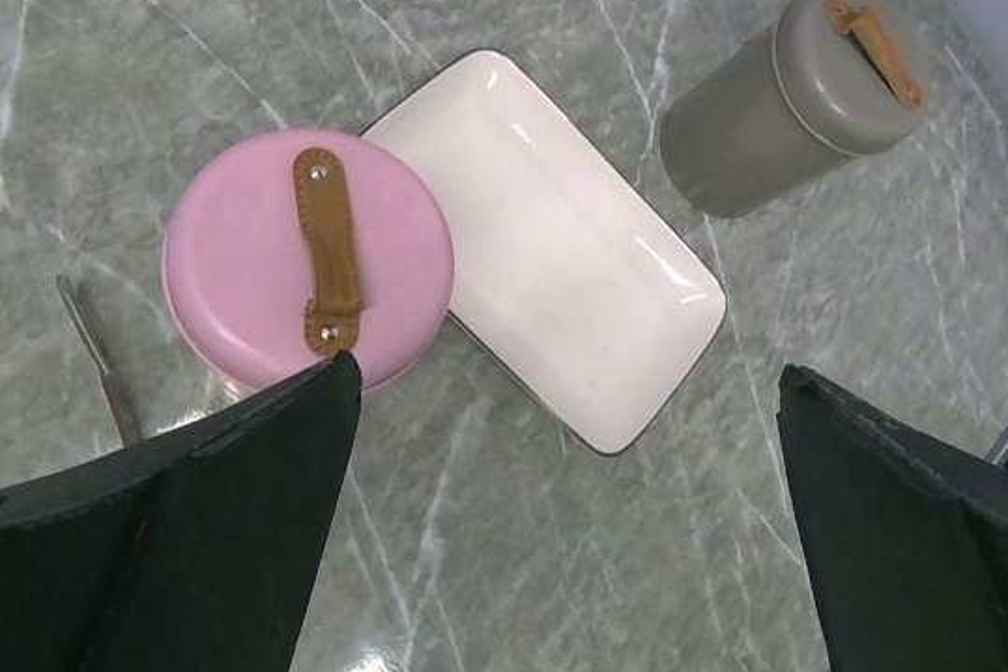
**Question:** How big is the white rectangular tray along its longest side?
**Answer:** Around 25.0 cm.

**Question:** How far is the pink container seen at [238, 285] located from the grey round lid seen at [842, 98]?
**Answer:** Around 33.4 cm.

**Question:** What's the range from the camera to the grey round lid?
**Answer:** Around 42.2 cm.

